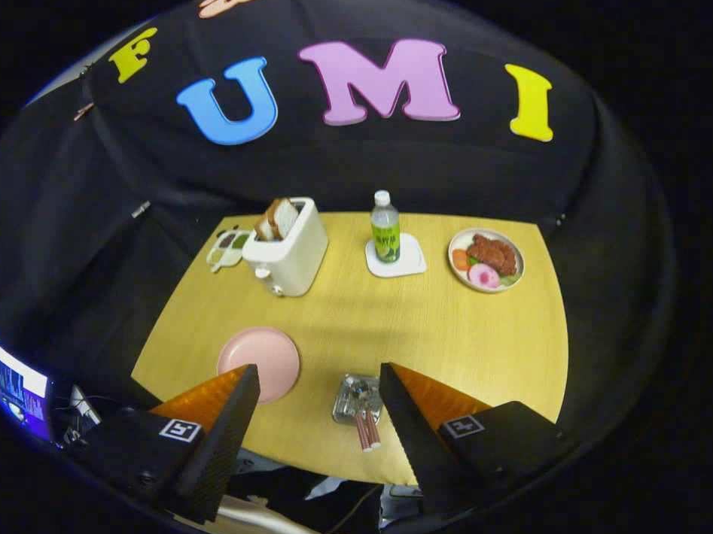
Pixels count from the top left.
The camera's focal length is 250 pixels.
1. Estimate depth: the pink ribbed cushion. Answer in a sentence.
I don't see a pink ribbed cushion.
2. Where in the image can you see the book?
I'd need a view that shows the book, and this one doesn't.
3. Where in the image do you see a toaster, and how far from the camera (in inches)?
287,252, 18.7 inches
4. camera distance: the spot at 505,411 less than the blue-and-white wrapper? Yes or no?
I don't see a blue-and-white wrapper.
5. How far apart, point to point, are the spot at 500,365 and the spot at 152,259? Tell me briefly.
Close to 52.5 inches.
